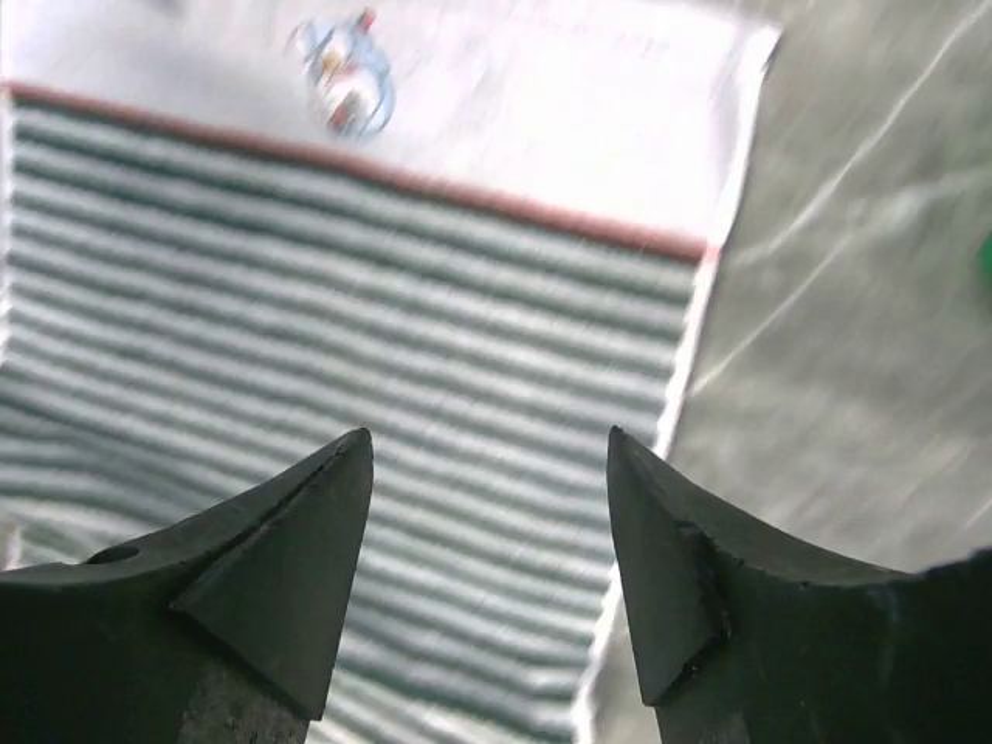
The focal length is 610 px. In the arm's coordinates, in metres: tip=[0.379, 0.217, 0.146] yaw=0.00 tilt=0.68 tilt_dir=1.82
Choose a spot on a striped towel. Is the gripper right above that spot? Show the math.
Striped towel: pixel (233, 303)
Going straight down, the gripper lands at: (557, 348)
Gap right in the picture ≈ -0.161 m
Gap up in the picture ≈ 0.018 m
Picture right, in the arm's axes = (cos(yaw), sin(yaw)) = (cos(0.00), sin(0.00)) = (1.000, 0.000)
Picture up, in the arm's axes = (-sin(yaw), cos(yaw)) = (0.000, 1.000)
Move = gap right × picture right + gap up × picture up = -0.161 × (1.000, 0.000) + 0.018 × (0.000, 1.000) = (-0.161, 0.018) m
Goal = tip + move = (0.379, 0.217) + (-0.161, 0.018) = (0.218, 0.235) m
Distance to move = √((-0.161)² + 0.018²) = 0.162 m
Lined up (within 0.02 m)? 0.162 ≥ 0.02, so no
